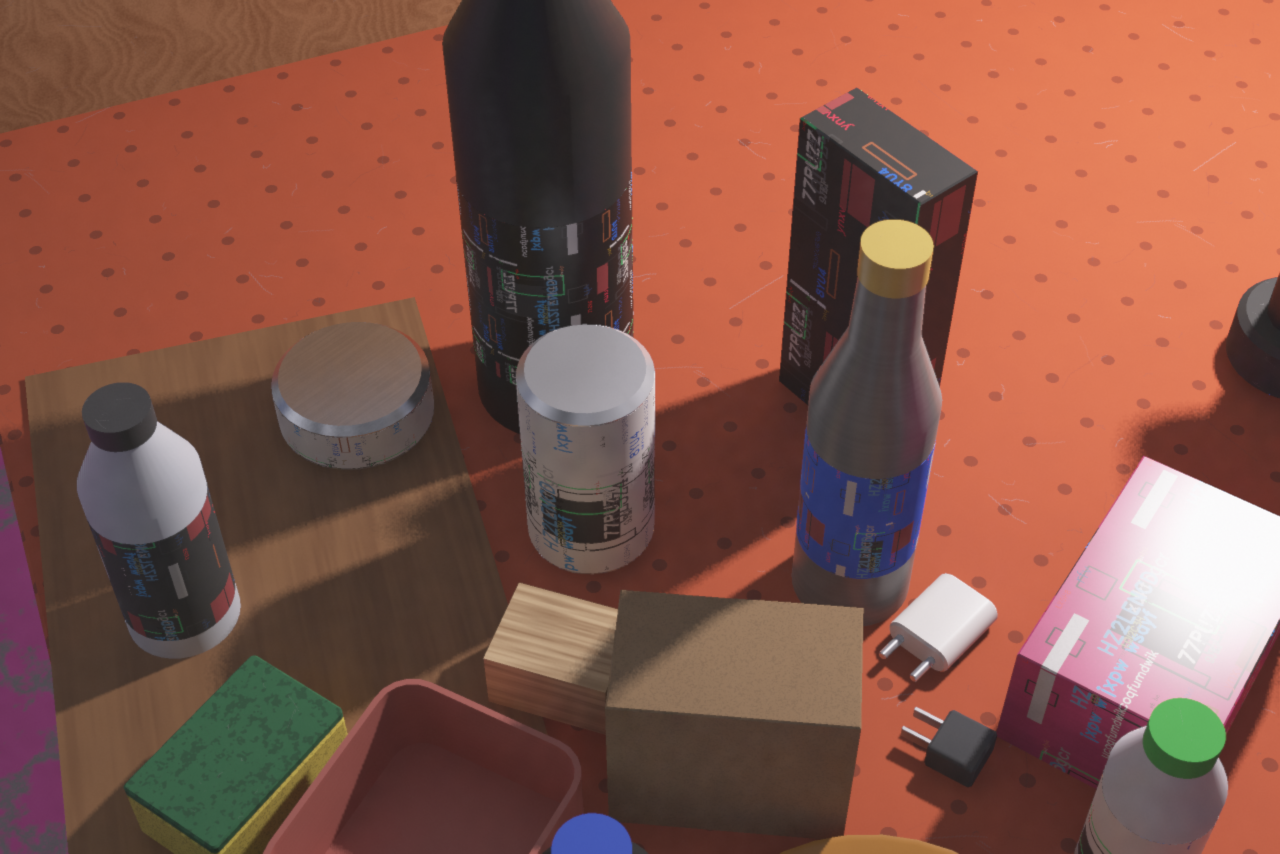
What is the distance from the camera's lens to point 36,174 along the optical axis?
1128mm

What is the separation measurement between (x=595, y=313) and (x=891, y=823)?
29.3 cm

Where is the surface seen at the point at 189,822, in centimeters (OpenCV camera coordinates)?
(-19.6, 17.2, 77.6)

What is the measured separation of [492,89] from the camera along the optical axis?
80.7 cm

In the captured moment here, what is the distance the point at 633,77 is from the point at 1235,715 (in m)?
0.58

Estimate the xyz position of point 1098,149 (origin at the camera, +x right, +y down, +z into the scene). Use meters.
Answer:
(0.293, -0.177, 1.141)

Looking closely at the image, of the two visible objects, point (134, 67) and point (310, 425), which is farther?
point (134, 67)

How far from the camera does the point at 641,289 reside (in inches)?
41.61

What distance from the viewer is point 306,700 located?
0.82 metres

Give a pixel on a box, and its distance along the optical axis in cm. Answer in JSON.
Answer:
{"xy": [1148, 621], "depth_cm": 81.2}

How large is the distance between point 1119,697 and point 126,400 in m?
0.46

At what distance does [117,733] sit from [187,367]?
241mm

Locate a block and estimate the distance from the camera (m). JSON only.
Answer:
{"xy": [553, 657], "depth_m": 0.836}

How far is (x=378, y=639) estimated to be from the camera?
2.911 feet

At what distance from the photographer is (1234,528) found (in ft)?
2.78

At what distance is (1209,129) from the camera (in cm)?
115.4

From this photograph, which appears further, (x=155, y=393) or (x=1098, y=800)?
(x=155, y=393)

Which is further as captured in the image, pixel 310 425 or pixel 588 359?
pixel 310 425

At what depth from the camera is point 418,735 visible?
2.753 feet
